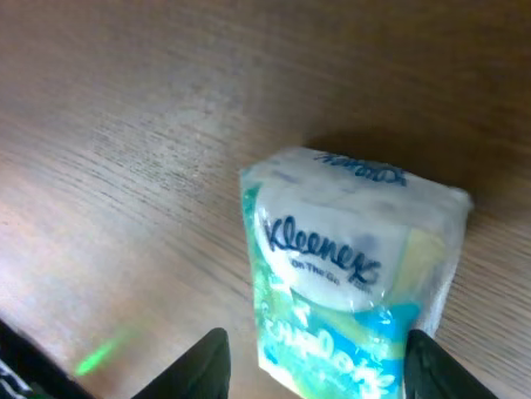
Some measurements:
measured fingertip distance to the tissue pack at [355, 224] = 3.7 centimeters.
